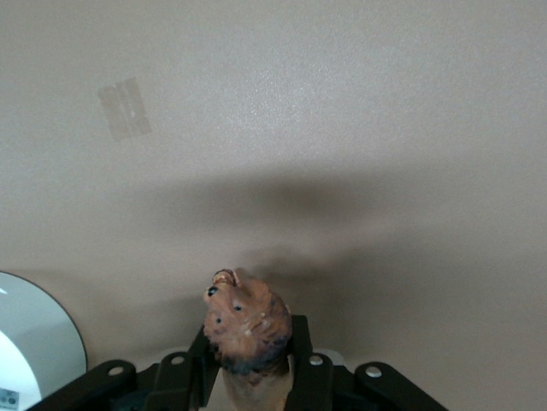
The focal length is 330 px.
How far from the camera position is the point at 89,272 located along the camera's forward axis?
0.643 ft

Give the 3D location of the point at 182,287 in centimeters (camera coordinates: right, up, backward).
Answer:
(-5.5, -4.6, -19.5)

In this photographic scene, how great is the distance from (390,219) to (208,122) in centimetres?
11.2

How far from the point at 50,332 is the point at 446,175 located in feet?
0.772

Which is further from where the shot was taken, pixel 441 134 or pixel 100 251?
pixel 100 251

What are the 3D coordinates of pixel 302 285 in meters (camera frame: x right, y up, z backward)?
(0.015, -0.044, -0.191)

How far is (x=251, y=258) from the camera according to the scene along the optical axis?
0.622 feet

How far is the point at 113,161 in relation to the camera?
0.600ft

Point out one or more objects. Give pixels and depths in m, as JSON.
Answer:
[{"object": "lion statue", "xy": [247, 330], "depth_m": 0.123}]

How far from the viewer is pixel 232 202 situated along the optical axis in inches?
7.25

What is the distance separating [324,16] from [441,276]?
6.02 inches

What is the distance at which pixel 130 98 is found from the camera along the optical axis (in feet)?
0.579

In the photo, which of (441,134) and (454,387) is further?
(454,387)

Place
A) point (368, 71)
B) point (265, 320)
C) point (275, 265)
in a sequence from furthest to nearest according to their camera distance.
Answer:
point (275, 265) → point (368, 71) → point (265, 320)

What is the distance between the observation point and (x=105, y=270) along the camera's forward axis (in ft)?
0.640

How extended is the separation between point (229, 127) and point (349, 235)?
8.9 cm

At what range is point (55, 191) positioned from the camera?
188mm

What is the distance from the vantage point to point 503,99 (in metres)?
0.168
